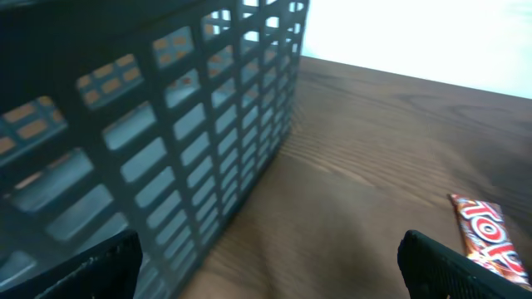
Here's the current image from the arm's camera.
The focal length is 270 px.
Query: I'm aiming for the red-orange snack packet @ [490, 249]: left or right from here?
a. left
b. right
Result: b.
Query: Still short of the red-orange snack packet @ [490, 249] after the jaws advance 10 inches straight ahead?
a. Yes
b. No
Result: b.
